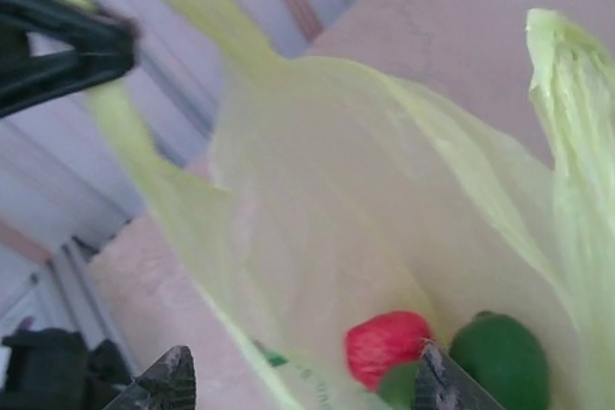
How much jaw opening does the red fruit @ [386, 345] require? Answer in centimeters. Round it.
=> 4 cm
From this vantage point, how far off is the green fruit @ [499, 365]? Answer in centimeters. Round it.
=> 35 cm
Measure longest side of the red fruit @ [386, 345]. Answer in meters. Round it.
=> 0.07 m
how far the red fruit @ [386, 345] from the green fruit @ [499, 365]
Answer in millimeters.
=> 83 mm
